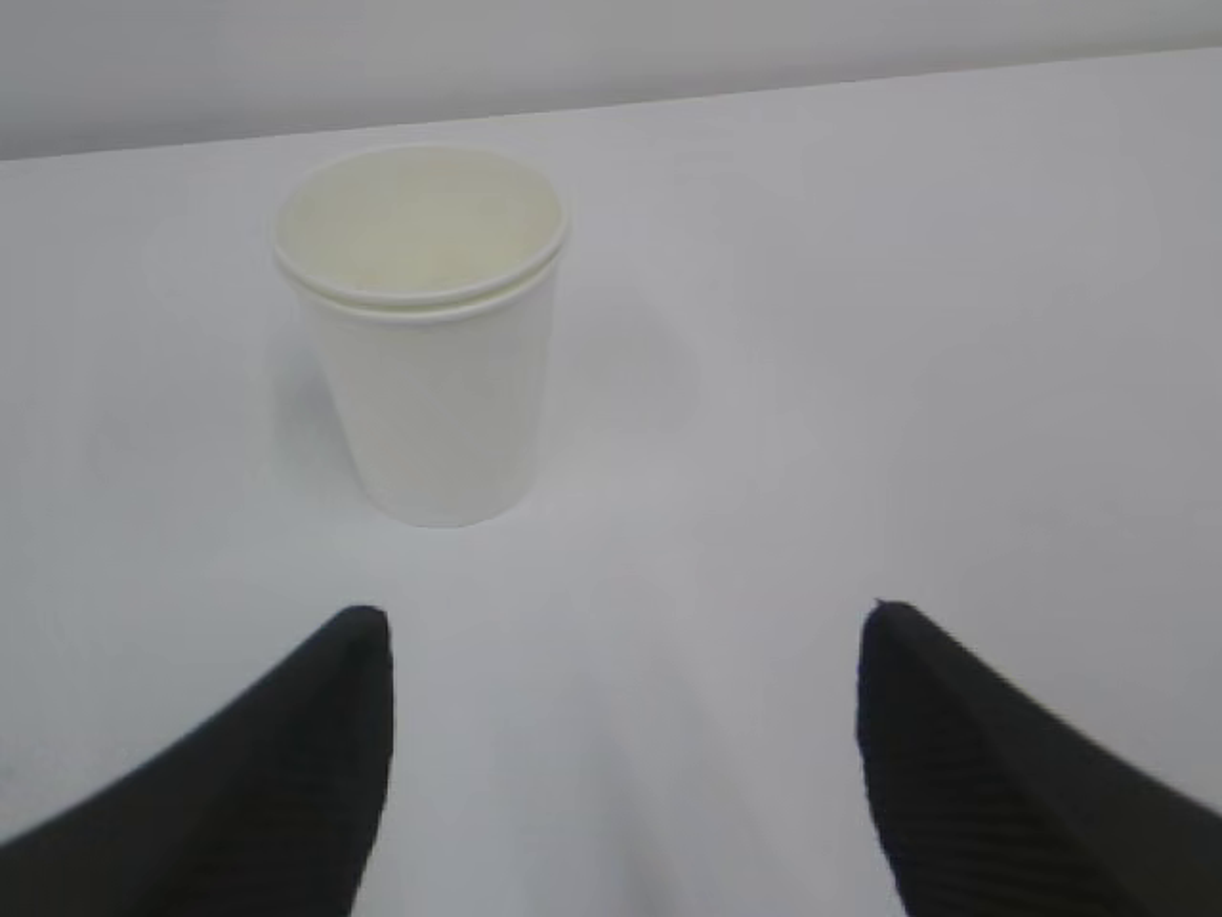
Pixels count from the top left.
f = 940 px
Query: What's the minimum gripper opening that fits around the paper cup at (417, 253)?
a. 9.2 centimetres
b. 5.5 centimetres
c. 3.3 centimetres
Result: b
